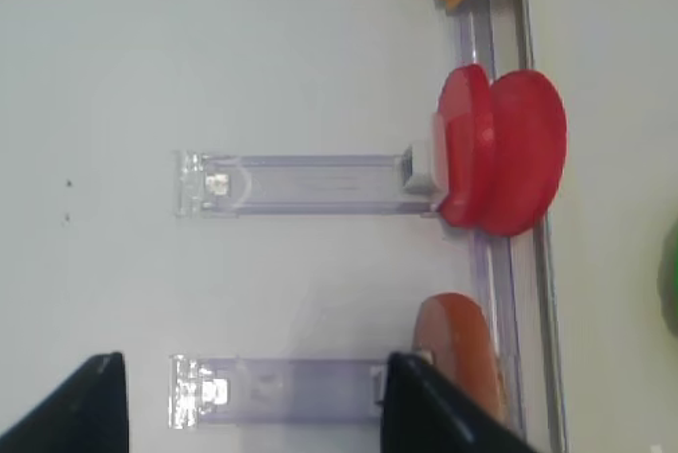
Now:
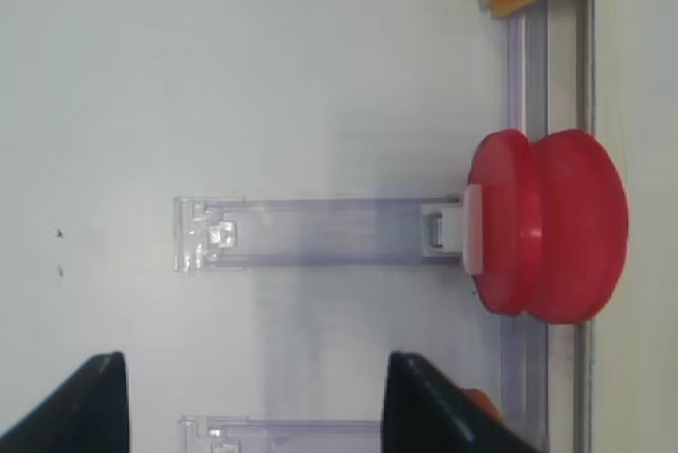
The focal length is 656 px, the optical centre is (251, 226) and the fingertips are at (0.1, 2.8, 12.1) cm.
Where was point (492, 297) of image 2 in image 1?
[455, 214]
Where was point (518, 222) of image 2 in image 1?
[475, 141]
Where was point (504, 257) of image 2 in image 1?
[464, 177]
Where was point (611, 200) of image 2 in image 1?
[554, 119]
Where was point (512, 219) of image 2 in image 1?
[470, 141]
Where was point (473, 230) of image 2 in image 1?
[438, 154]
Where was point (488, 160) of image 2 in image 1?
[450, 94]
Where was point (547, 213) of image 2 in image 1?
[500, 135]
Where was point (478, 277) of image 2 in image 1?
[444, 203]
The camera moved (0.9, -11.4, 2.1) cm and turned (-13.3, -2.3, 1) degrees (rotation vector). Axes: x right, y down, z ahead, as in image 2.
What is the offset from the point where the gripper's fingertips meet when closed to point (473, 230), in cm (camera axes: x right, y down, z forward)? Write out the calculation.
Same point in image 1: (438, 154)
Lens distortion: small
Without the rotation = (438, 154) rotated by (13.3, 2.3, -1) degrees = (476, -13)
Shift in y = -13 - 230 = -243 px
Pixels from centre = -13 - 226 = -239 px
Depth = (focal length × move down - pixels from centre × move ahead) / shift = (656 × (-11.4) - (-239) × 2.1) / (-243) = (-7478.4 - (-501.9)) / (-243) = -6976.5 / (-243) = 28.7 cm
Right of the camera = (x - centre x) × depth / focal length = (473 - 251) × 28.7 / 656 = 9.7 cm
Down from the camera = (y - centre y) × depth / focal length = (230 - 226) × 28.7 / 656 = 0.2 cm
From the fingertips = (right, down, depth) - fingertips = (9.7, 0.2, 28.7) - (0.1, 2.8, 12.1) = (9.6, -2.6, 16.6) cm
If I closed now, would that point be between the fingertips? no
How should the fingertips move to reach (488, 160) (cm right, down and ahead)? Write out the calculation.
Same point in image 1: (450, 94)
Lens distortion: small
Without the rotation = (450, 94) rotated by (13.3, 2.3, -1) degrees = (493, -83)
Shift in y = -83 - 160 = -243 px
Pixels from centre = -83 - 226 = -309 px
Depth = (focal length × move down - pixels from centre × move ahead) / shift = (656 × (-11.4) - (-309) × 2.1) / (-243) = (-7478.4 - (-648.9)) / (-243) = -6829.5 / (-243) = 28.1 cm
Right of the camera = (x - centre x) × depth / focal length = (488 - 251) × 28.1 / 656 = 10.2 cm
Down from the camera = (y - centre y) × depth / focal length = (160 - 226) × 28.1 / 656 = -2.8 cm
From the fingertips = (right, down, depth) - fingertips = (10.2, -2.8, 28.1) - (0.1, 2.8, 12.1) = (10.1, -5.6, 16.0) cm
If I closed now, would that point be between the fingertips? no
